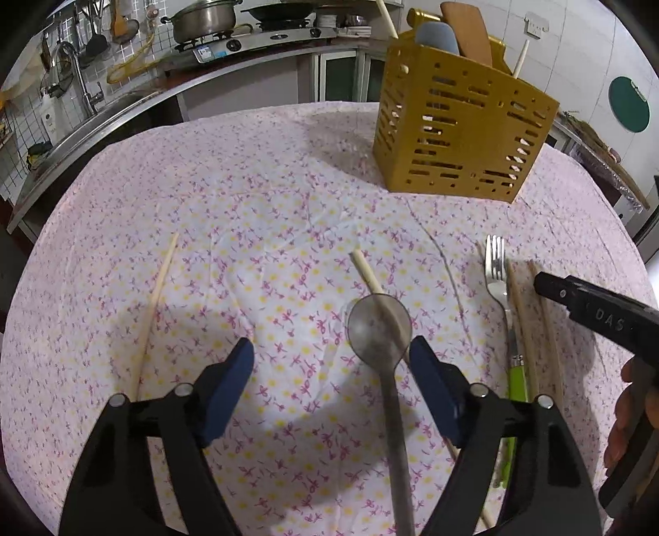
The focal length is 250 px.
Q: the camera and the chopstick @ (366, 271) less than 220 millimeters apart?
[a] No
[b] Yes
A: b
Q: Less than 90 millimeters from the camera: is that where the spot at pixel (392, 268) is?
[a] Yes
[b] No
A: b
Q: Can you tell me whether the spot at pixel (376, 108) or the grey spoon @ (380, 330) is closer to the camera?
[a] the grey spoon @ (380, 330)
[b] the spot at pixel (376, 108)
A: a
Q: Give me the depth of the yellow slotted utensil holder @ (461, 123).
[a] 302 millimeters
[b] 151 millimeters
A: b
